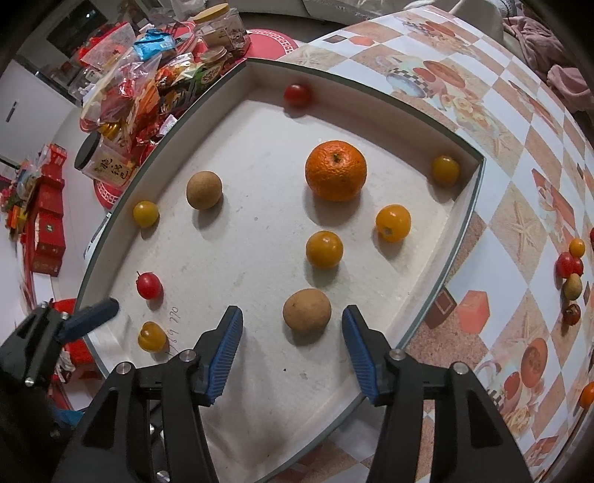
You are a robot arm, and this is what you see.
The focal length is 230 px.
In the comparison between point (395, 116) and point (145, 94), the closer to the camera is point (395, 116).
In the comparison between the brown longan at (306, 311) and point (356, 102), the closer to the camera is the brown longan at (306, 311).
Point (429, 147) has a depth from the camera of 0.127 m.
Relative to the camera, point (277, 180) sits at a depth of 0.151 m.
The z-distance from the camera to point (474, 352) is 0.109 m.
